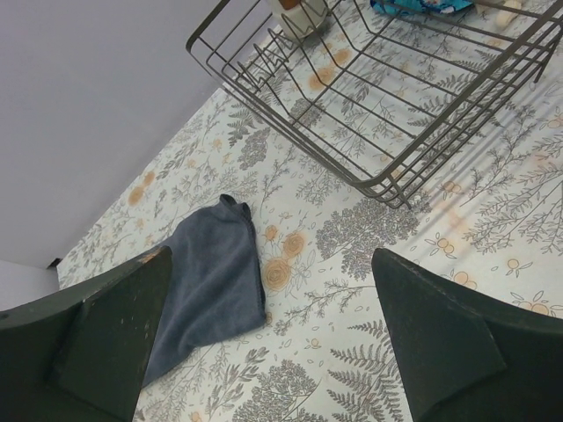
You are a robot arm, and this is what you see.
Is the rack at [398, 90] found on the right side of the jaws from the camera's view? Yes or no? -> yes
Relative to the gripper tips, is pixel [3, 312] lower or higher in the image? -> In the image, pixel [3, 312] appears lower than the gripper tips.
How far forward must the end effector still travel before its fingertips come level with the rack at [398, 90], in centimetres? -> About 30.7 cm, forward only.
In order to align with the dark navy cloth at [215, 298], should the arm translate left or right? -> Confirmed: left.
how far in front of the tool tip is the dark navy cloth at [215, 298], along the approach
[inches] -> 4.4 in from the fingertips.
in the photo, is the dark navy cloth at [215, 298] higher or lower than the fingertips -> The dark navy cloth at [215, 298] is lower in the photo.
